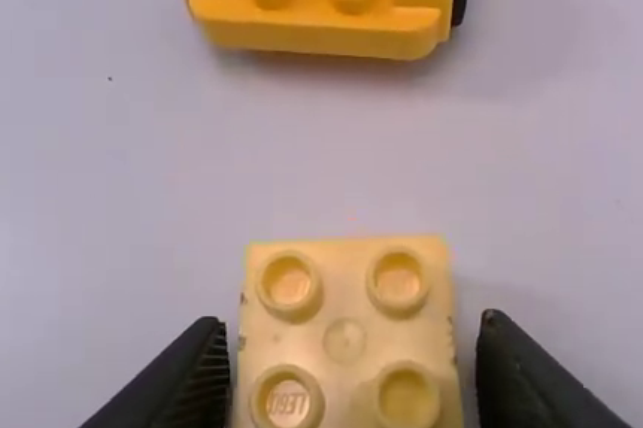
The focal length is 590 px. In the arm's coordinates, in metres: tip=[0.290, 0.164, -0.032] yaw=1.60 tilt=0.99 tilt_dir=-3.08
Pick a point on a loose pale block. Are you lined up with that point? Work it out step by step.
Loose pale block: pixel (345, 357)
Going straight down, the gripper lands at: (350, 346)
Offset right in the picture ≈ 0.000 m
Offset up in the picture ≈ -0.003 m
Picture right, in the arm's axes = (cos(yaw), sin(yaw)) = (cos(1.60), sin(1.60)) = (-0.029, 1.000)
Picture up, in the arm's axes = (-sin(yaw), cos(yaw)) = (-1.000, -0.029)
Move = offset right · picture right + offset up · picture up = 0.000 · (-0.029, 1.000) + (-0.003) · (-1.000, -0.029) = (0.003, 0.000) m
Goal = tip + move = (0.290, 0.164) + (0.003, 0.000) = (0.293, 0.164) m
Distance to move = √(0.003² + 0.000²) = 0.003 m
Lined up (within 0.02 m)? 0.003 < 0.02, so yes
